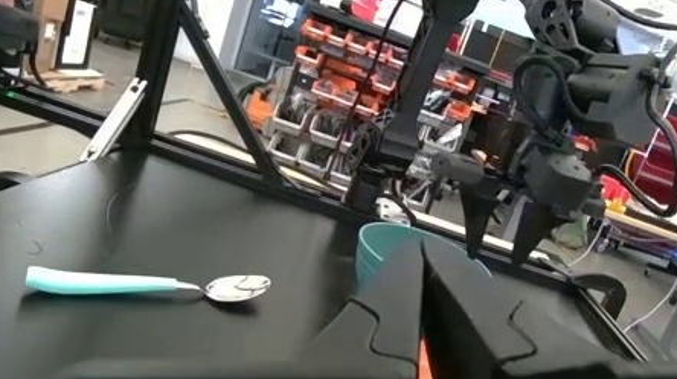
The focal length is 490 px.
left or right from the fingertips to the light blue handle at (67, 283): left
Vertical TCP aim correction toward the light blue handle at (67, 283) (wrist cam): down
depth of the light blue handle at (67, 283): 37.8 centimeters
